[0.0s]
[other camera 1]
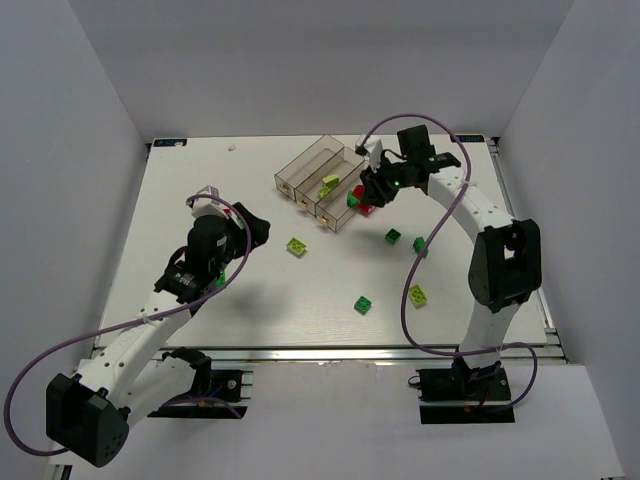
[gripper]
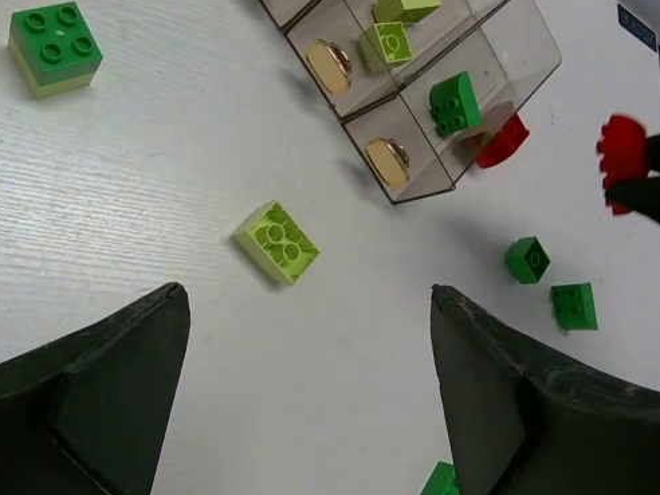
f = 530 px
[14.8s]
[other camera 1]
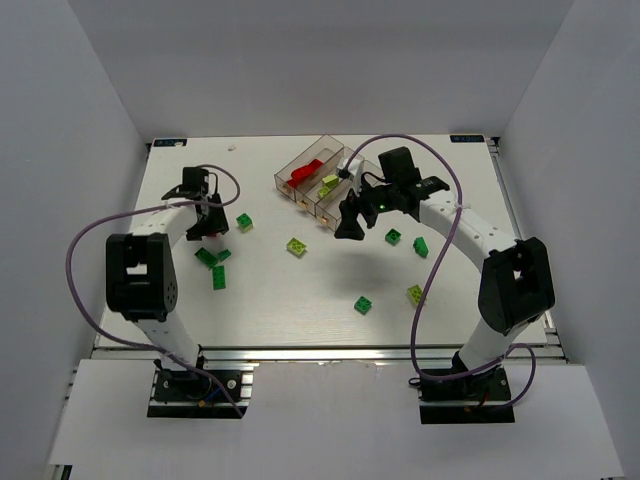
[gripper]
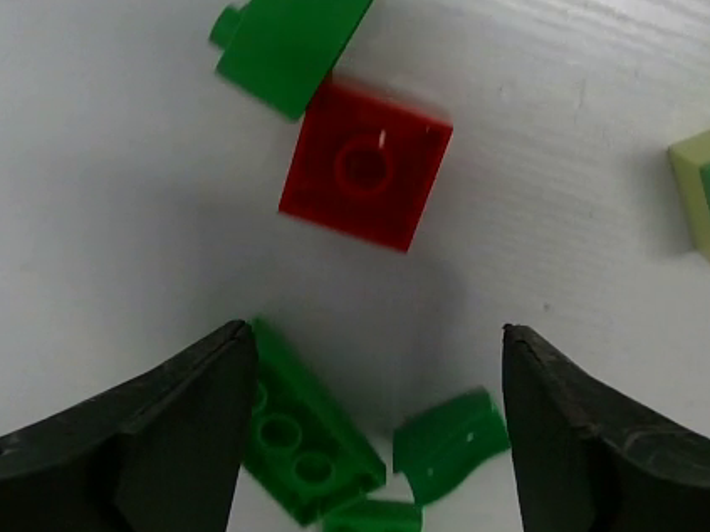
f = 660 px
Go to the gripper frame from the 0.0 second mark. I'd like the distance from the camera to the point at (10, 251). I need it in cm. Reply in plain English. The distance between the lens and the point at (10, 251) is 27.0 centimetres.
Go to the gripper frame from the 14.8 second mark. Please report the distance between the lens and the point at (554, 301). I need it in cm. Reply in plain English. In camera coordinates, the point at (554, 301) has a depth of 18.2 centimetres.
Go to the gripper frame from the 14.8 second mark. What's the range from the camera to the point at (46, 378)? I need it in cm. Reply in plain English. The depth of the point at (46, 378) is 20.3 centimetres.
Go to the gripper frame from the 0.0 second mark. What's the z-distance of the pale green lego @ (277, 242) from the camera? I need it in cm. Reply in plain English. Relative to the camera, the pale green lego @ (277, 242) sits at a depth of 33.7 centimetres.
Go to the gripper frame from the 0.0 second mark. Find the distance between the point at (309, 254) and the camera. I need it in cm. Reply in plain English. Seen from the camera, the point at (309, 254) lies at a depth of 35.4 centimetres.
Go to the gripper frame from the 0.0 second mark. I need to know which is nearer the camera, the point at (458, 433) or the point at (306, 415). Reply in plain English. Of the point at (306, 415) and the point at (458, 433), the one nearer the lens is the point at (458, 433).
